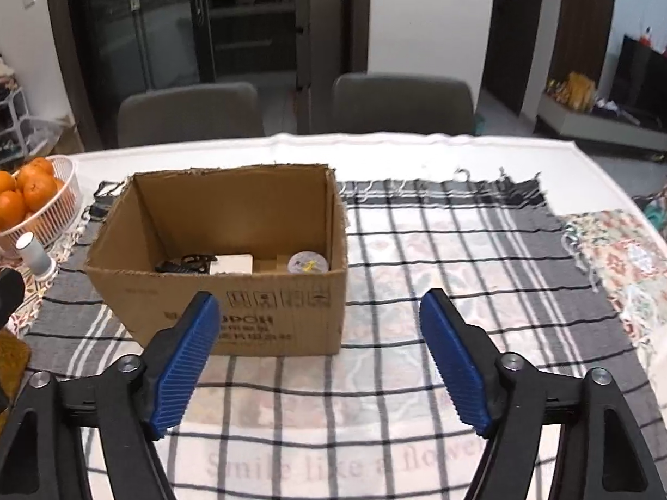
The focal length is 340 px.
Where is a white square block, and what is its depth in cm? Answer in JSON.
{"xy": [234, 263], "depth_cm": 40.6}
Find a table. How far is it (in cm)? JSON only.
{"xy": [422, 147], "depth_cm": 69.3}
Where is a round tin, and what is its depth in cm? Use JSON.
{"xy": [308, 263], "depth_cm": 40.5}
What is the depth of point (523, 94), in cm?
256.6
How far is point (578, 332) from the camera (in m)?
0.326
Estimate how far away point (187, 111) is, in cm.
71.6
